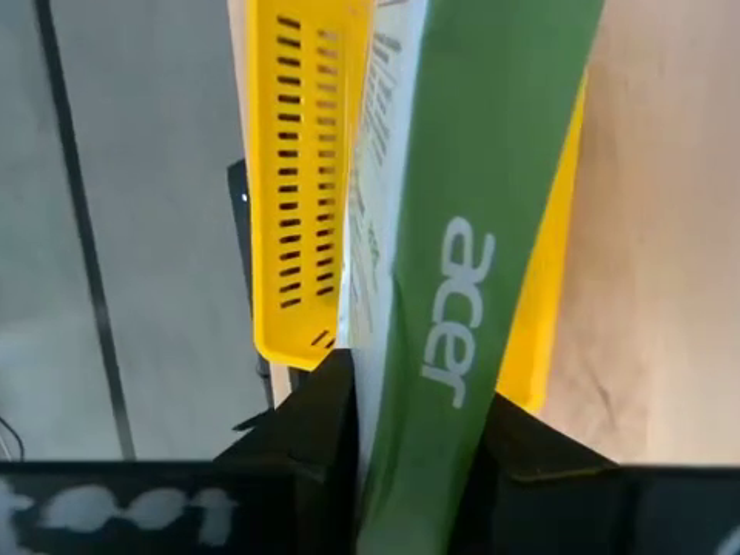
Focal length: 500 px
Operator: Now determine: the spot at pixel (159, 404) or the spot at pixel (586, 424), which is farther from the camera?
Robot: spot at pixel (159, 404)
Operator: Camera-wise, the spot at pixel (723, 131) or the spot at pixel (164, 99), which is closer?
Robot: spot at pixel (723, 131)
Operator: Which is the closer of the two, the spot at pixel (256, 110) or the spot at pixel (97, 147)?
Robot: spot at pixel (256, 110)
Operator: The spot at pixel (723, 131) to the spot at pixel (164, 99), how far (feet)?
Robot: 4.7
